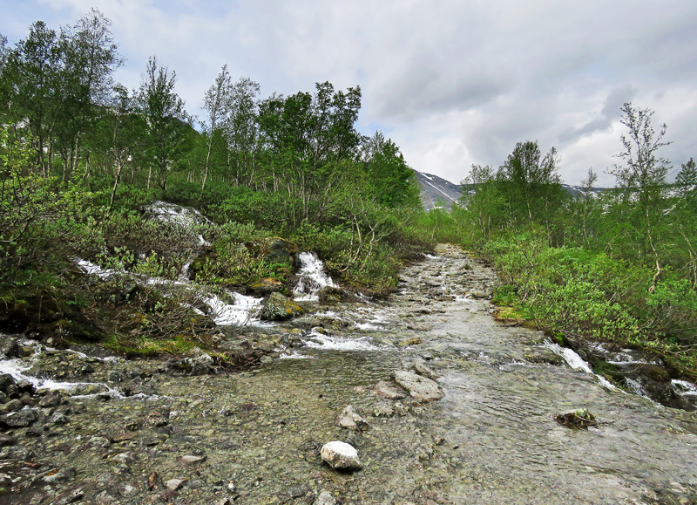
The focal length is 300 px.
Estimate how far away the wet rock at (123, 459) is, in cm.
371.9
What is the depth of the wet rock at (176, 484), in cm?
345.1
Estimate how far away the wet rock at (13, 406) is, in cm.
429.3
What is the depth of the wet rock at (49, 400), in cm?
462.9
